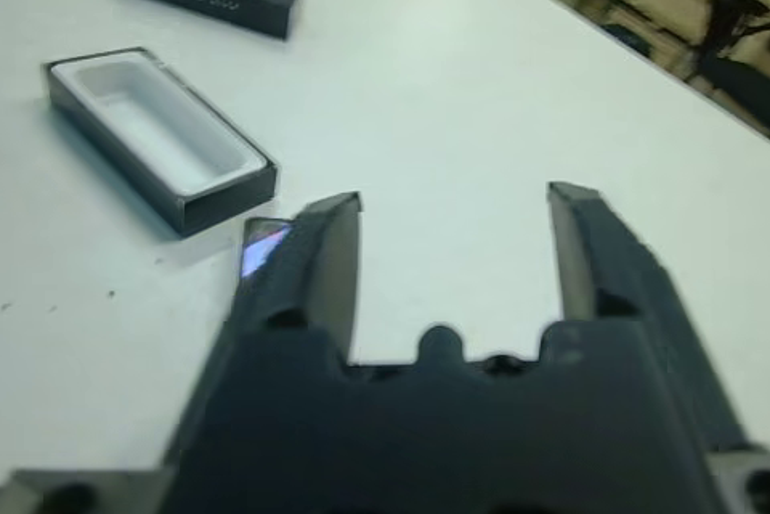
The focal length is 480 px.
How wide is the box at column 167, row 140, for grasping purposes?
The box at column 167, row 140 is approximately 5.2cm in width.
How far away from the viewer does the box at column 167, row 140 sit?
The z-distance from the camera to the box at column 167, row 140 is 23.5cm.
